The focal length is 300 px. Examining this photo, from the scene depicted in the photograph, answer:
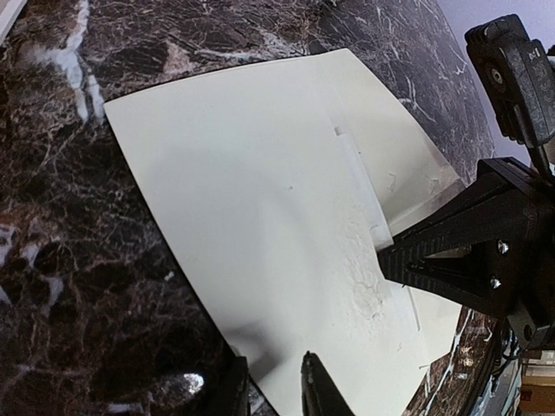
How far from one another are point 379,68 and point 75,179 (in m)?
0.199

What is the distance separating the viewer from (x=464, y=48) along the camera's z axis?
465 mm

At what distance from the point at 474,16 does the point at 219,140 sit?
26.72 inches

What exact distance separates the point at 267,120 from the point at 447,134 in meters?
0.234

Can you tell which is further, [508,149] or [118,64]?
[508,149]

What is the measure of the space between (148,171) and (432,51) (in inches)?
14.21

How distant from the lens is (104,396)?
0.067 metres

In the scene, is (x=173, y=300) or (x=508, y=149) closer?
(x=173, y=300)

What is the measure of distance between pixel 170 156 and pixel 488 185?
0.478 ft

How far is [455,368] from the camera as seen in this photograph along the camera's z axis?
220 millimetres

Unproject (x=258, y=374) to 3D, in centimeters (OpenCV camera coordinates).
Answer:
(-0.4, 6.1, 9.8)

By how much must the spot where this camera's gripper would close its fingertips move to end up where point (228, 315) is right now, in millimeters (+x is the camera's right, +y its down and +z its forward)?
(-16, -19, 3)

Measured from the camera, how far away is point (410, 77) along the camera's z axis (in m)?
0.223

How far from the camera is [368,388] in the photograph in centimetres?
13.1

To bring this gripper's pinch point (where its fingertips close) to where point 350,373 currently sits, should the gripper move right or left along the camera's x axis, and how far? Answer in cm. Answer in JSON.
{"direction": "right", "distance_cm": 3.6}

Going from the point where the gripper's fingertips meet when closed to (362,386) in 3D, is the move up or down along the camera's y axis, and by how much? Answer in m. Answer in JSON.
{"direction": "down", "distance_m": 0.036}

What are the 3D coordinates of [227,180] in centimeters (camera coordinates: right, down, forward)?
(-1.5, -1.0, 10.2)

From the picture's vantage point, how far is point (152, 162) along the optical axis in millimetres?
87

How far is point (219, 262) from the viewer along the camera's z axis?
0.315ft

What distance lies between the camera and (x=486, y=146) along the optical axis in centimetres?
39.7

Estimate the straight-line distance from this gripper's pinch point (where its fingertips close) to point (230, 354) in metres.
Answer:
0.017

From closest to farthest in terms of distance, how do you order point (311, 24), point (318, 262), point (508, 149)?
point (318, 262), point (311, 24), point (508, 149)

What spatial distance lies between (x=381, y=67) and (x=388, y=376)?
0.673 feet

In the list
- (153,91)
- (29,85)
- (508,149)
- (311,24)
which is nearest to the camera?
(29,85)

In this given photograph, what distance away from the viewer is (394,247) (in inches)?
5.33

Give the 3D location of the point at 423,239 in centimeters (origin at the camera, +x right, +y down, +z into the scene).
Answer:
(7.1, 1.4, 12.5)

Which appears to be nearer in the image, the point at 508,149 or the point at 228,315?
the point at 228,315
